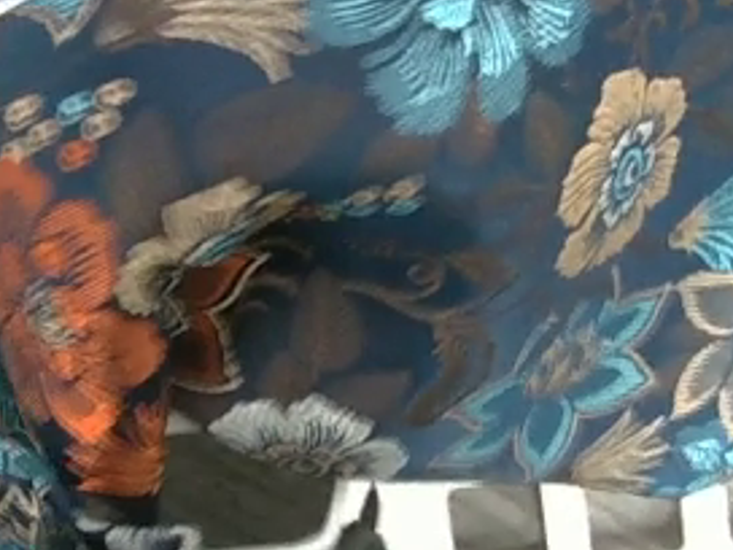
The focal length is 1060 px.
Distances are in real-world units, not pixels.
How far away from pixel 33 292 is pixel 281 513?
76 millimetres

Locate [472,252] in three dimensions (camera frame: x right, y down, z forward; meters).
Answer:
(0.013, -0.002, 0.131)

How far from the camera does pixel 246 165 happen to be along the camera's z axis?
119 mm

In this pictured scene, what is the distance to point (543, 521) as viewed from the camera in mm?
178

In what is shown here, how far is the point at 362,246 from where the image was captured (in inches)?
5.06

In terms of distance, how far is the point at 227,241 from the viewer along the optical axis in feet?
0.40

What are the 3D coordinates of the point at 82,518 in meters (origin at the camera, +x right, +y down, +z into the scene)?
(-0.034, 0.029, 0.122)

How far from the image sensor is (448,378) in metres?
0.14

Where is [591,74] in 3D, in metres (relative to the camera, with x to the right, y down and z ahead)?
(0.026, -0.023, 0.129)

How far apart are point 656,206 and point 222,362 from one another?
2.31 inches

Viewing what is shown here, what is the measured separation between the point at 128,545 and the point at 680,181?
0.08 m

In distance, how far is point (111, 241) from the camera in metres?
0.12

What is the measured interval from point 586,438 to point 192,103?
73 millimetres

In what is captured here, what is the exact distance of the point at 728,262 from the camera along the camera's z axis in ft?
0.49

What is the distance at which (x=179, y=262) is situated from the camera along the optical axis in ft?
0.40

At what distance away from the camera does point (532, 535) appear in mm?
178

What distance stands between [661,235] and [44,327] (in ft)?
0.26

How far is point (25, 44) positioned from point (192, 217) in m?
0.03
